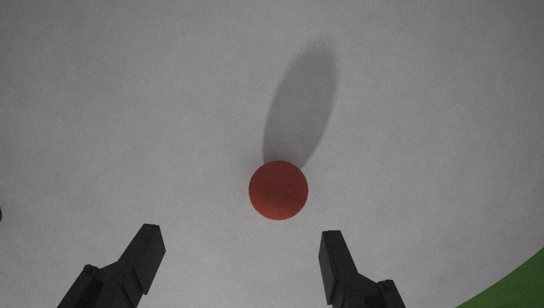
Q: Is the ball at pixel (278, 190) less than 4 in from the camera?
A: No
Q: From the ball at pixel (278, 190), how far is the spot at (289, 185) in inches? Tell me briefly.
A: ~0.3 in
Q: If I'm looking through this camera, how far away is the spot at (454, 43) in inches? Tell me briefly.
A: 6.1 in from the camera.
